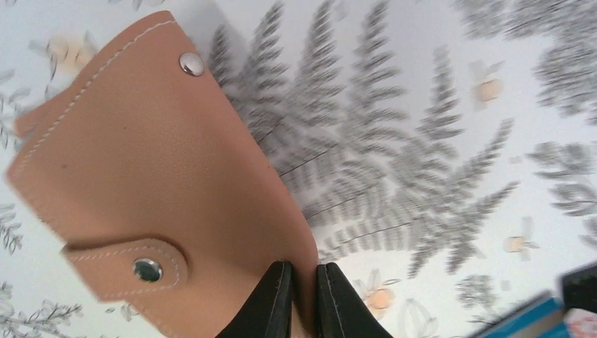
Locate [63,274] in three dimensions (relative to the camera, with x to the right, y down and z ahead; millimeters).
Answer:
(-92, 41, 117)

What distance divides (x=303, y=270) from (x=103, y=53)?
9.9 cm

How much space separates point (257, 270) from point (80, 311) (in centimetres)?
7.6

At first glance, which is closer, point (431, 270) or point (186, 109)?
point (186, 109)

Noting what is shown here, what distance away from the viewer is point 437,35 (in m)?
0.11

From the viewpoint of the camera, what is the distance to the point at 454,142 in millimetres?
125

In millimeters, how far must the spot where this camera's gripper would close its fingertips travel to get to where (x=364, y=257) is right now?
45

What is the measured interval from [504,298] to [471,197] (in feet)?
0.19

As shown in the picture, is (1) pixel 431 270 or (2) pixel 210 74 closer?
(2) pixel 210 74

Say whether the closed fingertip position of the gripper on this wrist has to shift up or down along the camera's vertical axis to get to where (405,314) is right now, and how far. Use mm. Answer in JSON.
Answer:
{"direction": "down", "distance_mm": 34}

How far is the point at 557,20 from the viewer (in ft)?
0.39

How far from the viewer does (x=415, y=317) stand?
143 mm

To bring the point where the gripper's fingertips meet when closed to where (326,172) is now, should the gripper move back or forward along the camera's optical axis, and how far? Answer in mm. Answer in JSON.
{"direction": "forward", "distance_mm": 26}

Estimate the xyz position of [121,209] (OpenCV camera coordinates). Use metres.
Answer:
(-0.067, 0.015, 0.113)

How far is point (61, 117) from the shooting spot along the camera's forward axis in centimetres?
10.6

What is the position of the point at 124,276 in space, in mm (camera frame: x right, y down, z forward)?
(-70, 43, 120)

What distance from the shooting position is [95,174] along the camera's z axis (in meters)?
0.11

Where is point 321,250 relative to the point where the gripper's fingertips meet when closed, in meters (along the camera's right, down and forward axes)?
(0.007, 0.000, 0.034)

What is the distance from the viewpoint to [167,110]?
0.339 feet

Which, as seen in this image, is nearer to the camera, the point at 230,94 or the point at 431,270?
the point at 230,94

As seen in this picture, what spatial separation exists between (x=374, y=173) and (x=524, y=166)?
0.07 metres

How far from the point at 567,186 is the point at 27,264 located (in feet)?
0.75

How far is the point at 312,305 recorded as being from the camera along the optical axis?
0.321ft

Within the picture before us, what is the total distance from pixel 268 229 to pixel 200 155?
35mm

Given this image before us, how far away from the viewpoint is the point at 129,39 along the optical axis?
10.0cm
